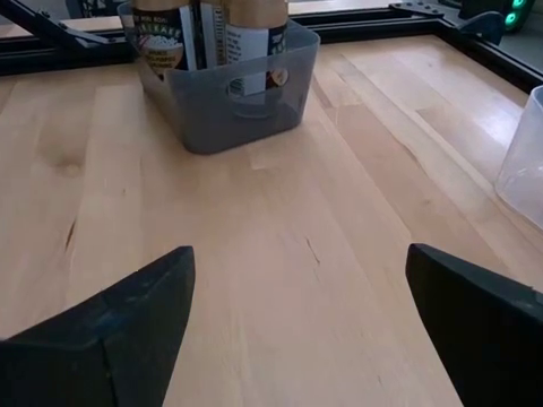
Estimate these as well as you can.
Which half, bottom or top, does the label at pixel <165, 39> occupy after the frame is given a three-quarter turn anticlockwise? top
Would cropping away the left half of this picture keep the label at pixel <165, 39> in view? no
